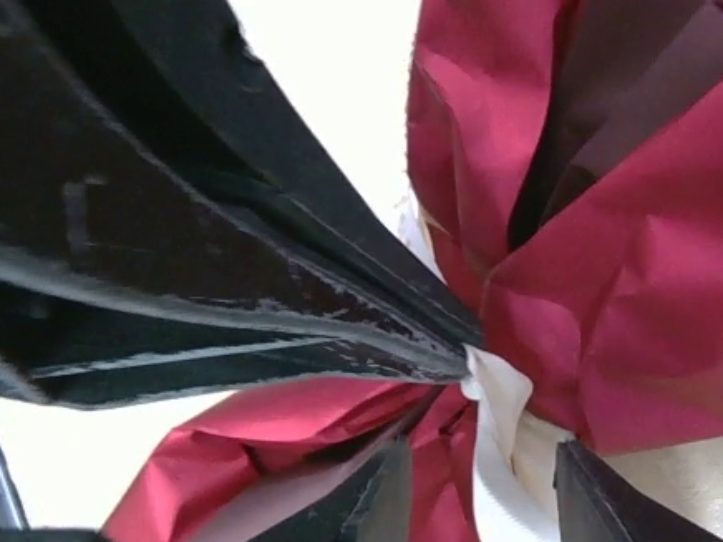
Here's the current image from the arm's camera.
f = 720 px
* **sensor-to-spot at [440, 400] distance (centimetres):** 17.5
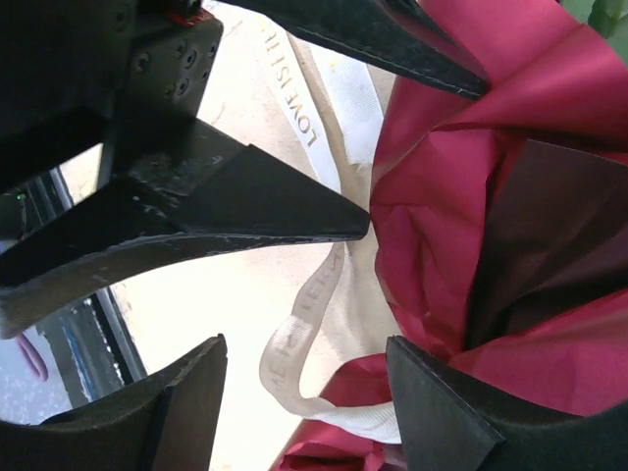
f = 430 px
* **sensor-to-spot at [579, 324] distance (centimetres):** 11.9
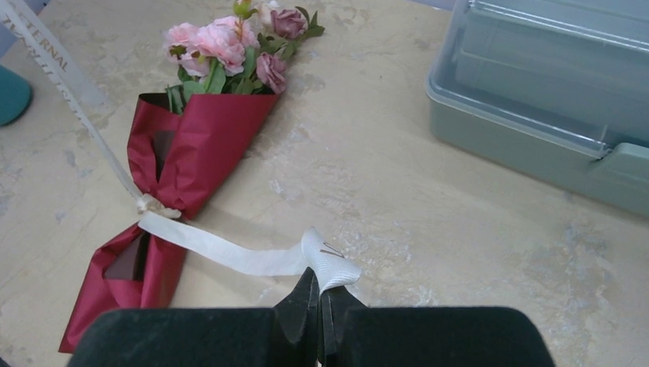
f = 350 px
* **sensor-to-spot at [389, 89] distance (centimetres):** 47.8
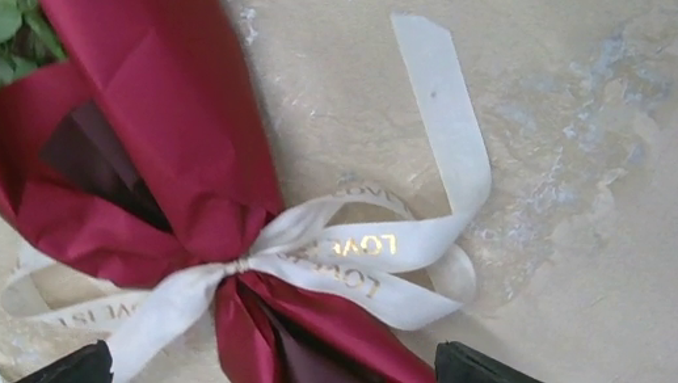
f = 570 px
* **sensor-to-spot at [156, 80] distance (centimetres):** 23.6
